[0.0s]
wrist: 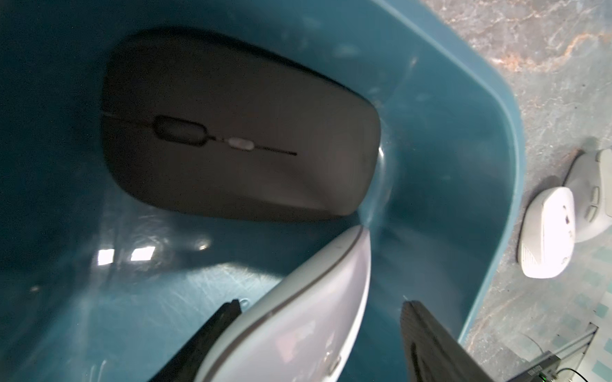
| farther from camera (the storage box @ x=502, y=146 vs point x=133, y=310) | Point x=133, y=310. |
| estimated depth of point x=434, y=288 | 11 cm. |
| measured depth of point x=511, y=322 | 30 cm. |
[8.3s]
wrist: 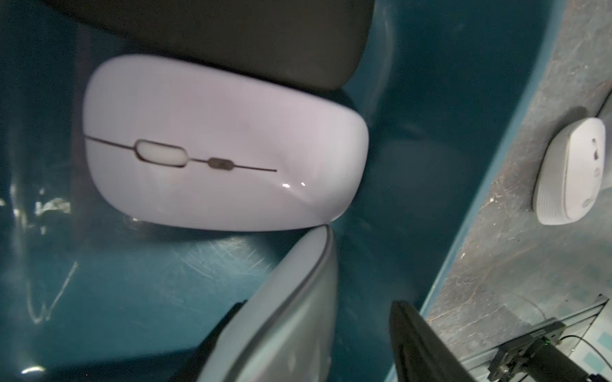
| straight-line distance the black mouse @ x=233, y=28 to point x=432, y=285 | 11 cm. |
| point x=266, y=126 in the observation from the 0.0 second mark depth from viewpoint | 9 cm. |
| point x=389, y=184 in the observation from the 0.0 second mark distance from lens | 13 cm. |
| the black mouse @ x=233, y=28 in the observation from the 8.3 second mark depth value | 7 cm. |
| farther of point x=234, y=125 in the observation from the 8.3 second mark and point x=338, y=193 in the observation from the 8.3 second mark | Point x=338, y=193 in the observation from the 8.3 second mark. |
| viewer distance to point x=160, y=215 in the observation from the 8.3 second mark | 9 cm. |
